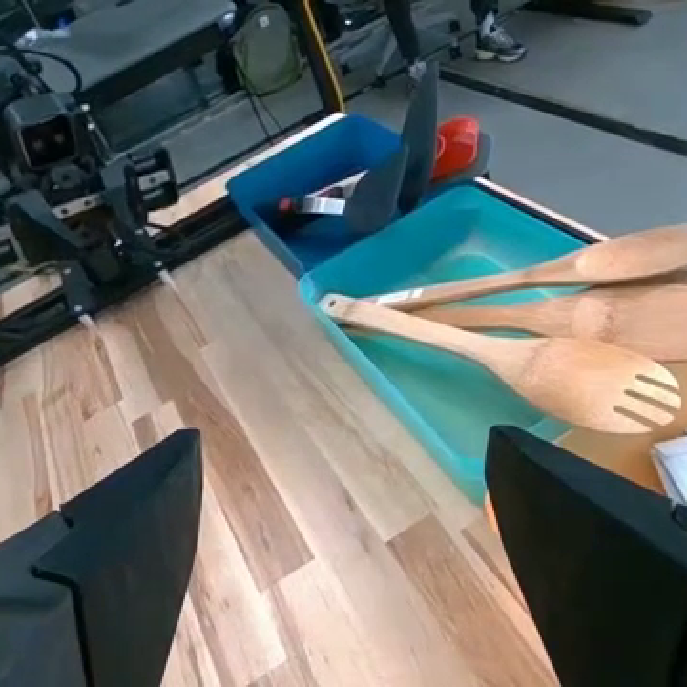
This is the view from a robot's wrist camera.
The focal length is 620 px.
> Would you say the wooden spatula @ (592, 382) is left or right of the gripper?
right
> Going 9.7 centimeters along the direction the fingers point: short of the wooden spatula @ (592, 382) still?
yes
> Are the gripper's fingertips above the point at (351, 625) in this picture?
yes
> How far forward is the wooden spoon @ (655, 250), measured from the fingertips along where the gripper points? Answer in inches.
11.2 inches
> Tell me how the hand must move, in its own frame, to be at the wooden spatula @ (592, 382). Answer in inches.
6.1 inches to the right, 3.4 inches down, 8.8 inches forward
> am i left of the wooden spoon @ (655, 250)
yes
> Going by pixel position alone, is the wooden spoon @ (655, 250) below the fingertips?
no
